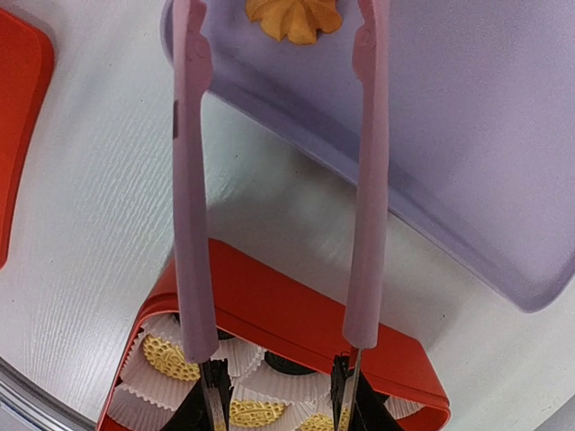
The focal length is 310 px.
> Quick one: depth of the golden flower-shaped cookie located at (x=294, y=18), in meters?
about 0.111 meters
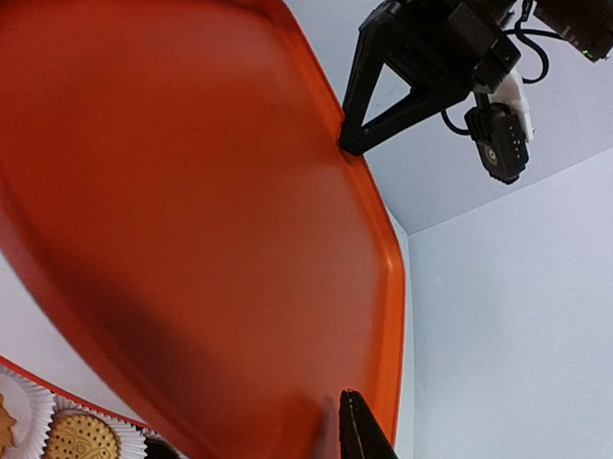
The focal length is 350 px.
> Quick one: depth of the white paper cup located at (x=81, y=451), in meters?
about 0.151 meters
